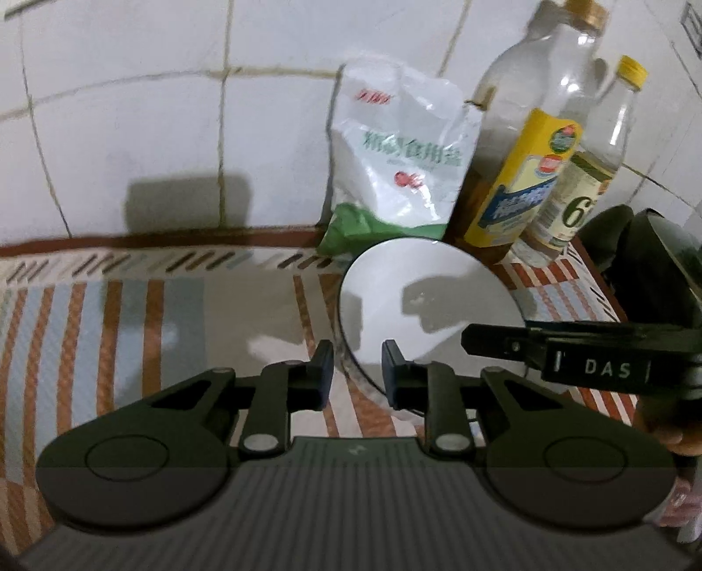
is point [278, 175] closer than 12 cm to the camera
Nope
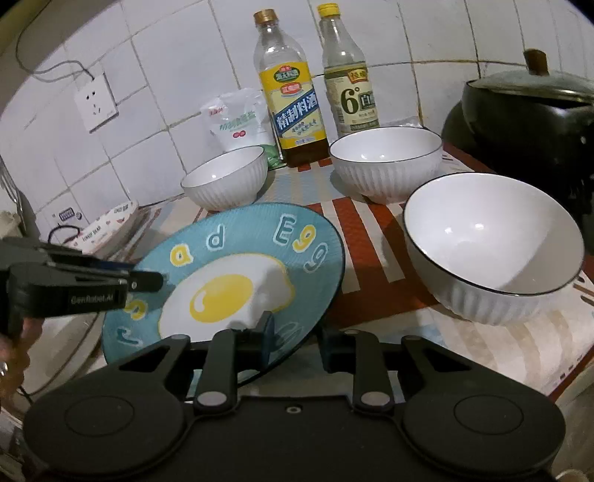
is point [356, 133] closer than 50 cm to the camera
Yep
